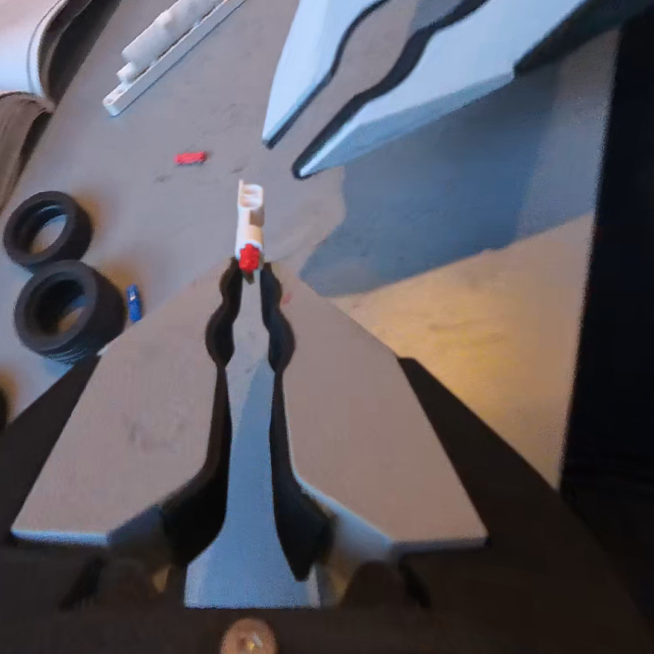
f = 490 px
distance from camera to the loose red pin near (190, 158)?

22.8 cm

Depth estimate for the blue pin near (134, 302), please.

20.3 cm

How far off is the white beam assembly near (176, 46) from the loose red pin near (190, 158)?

7.7 cm

